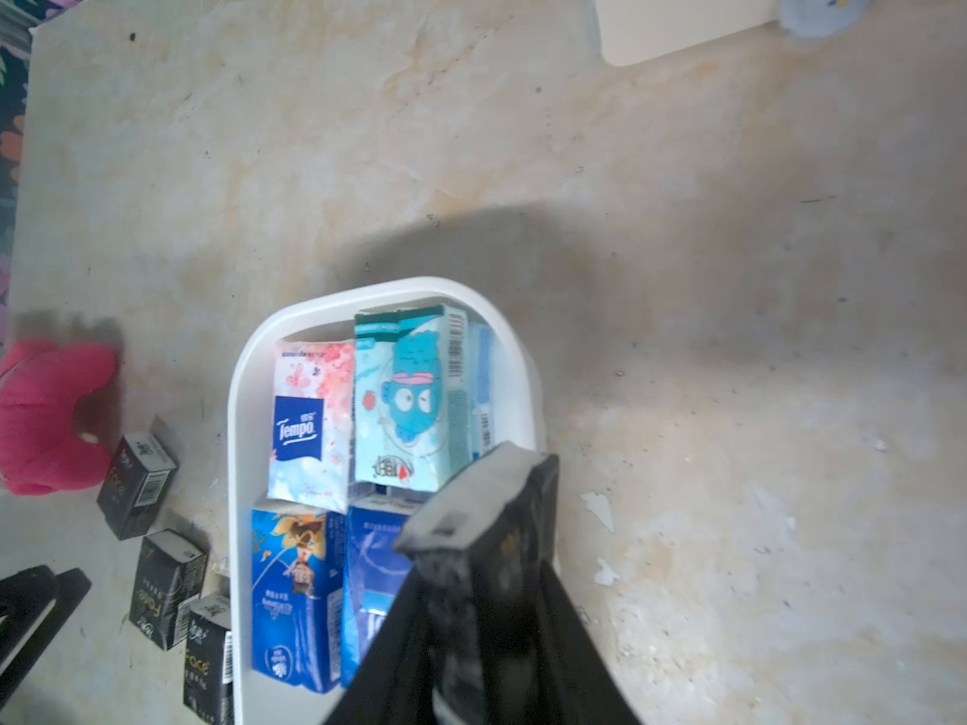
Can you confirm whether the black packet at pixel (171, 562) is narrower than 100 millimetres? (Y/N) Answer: Y.
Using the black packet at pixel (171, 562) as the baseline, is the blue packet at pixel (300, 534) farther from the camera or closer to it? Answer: closer
